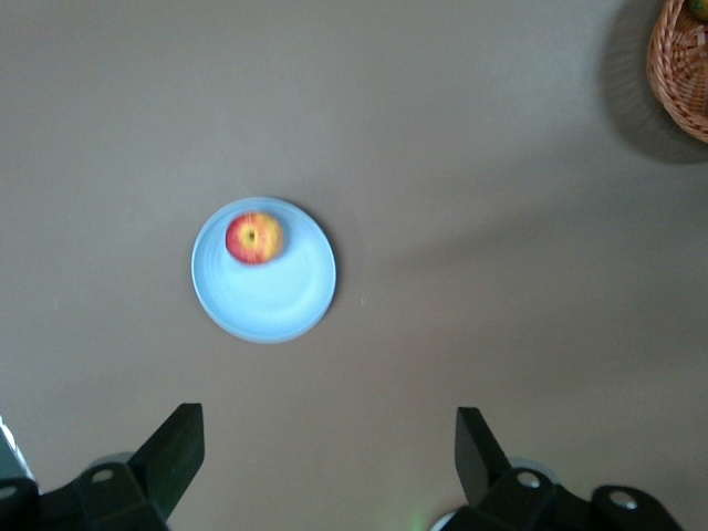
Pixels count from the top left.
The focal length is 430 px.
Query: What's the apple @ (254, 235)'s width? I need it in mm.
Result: about 71 mm
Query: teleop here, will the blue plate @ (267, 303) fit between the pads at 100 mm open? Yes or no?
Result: no
